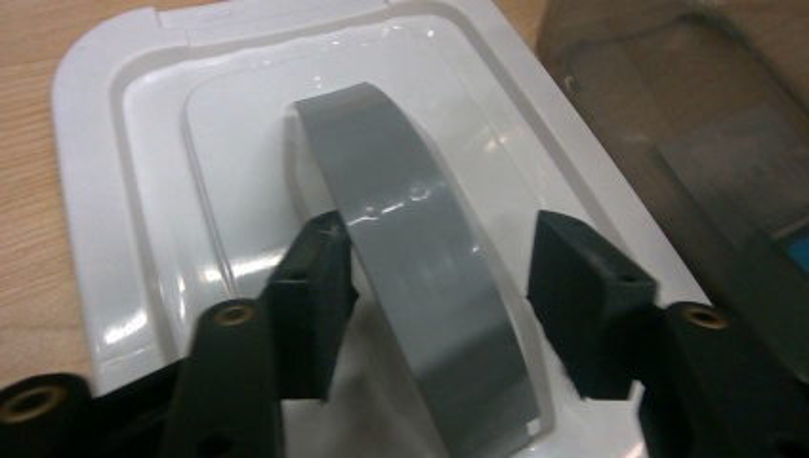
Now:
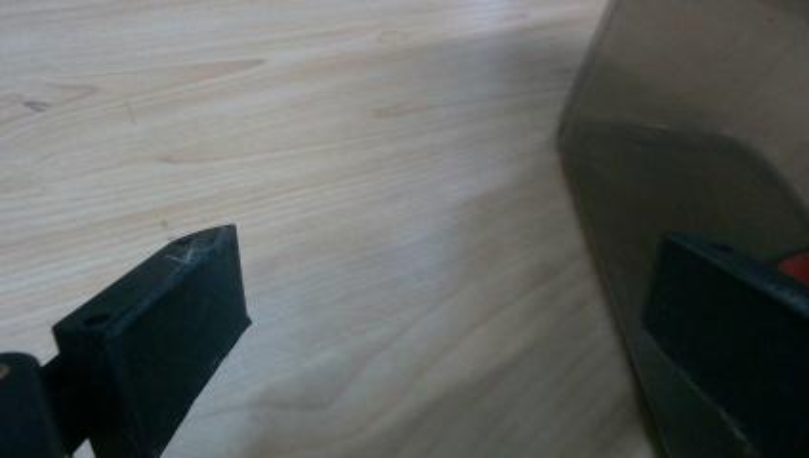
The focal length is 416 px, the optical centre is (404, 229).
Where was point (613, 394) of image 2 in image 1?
hidden
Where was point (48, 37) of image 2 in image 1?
out of view
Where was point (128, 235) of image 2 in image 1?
out of view
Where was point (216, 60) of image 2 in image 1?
out of view
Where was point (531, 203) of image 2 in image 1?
hidden
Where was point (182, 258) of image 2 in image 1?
on the gripper
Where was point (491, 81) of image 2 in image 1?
out of view
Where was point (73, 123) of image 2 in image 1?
out of view
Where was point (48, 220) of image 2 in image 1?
out of view
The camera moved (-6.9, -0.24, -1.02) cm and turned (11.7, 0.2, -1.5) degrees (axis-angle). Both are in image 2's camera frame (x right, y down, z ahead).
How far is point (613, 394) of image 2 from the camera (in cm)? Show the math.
Same point in image 1: hidden, so can't triangulate
Estimated depth ≈ 13.3 cm
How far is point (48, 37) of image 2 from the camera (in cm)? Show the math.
Same point in image 1: out of view, so can't triangulate
Estimated depth ≈ 19.0 cm
